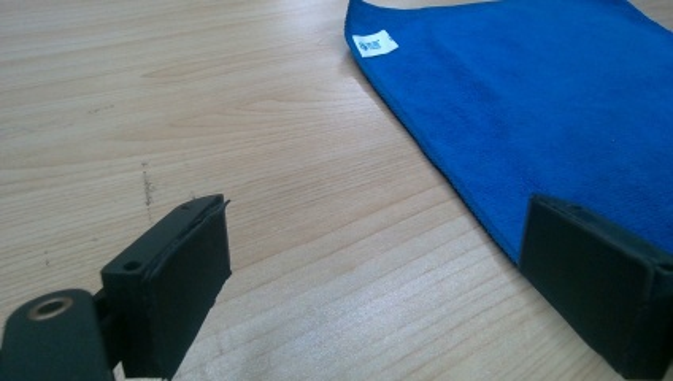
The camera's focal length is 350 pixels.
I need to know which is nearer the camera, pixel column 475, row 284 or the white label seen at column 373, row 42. Pixel column 475, row 284
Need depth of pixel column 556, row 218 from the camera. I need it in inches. 3in
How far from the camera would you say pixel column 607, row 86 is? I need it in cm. 26cm
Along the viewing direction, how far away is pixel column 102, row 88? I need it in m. 0.22m
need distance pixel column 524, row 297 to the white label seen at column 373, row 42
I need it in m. 0.21m
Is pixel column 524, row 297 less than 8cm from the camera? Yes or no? No
